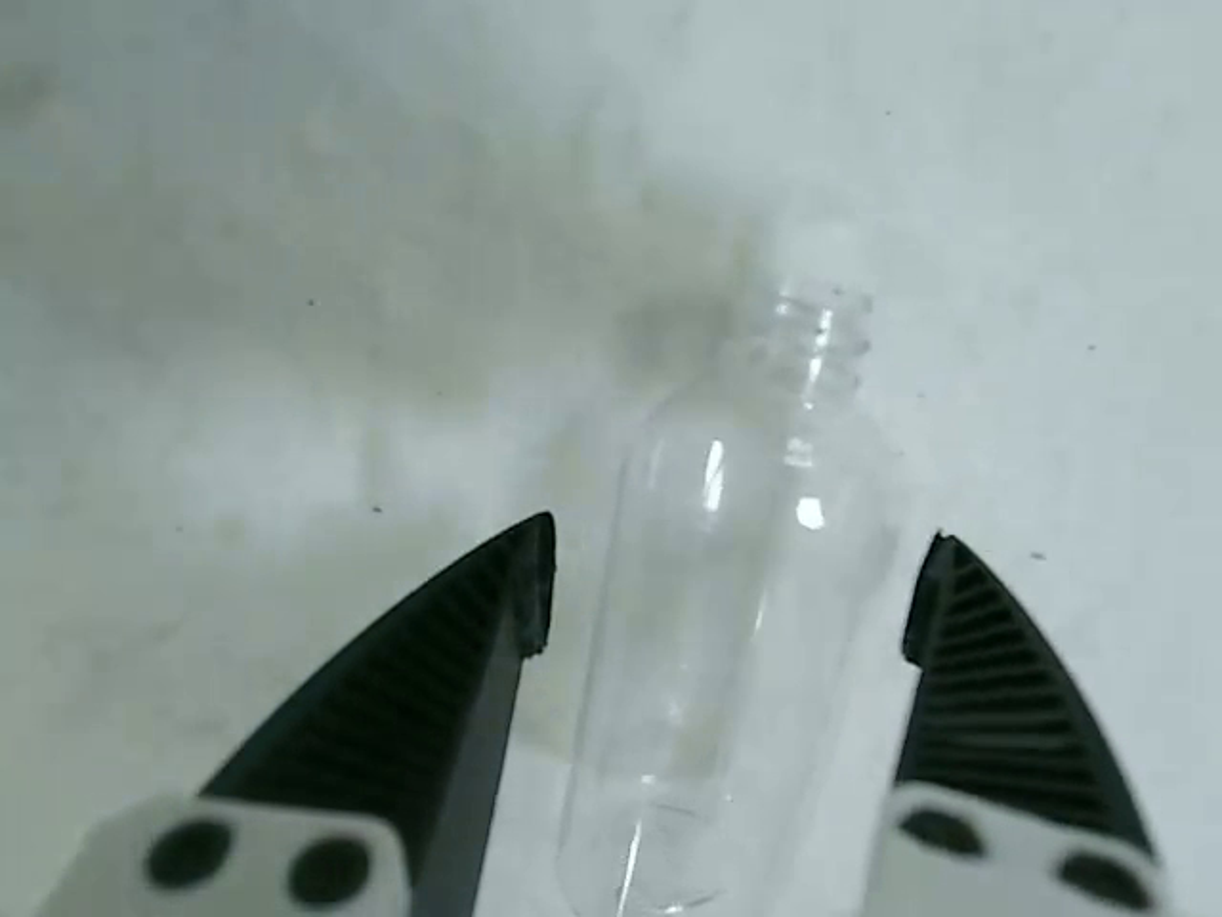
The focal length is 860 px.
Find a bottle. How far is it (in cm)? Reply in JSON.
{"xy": [753, 539], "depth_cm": 15.5}
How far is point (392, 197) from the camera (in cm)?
13.2
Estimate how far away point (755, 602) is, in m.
0.159
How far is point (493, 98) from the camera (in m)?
0.128
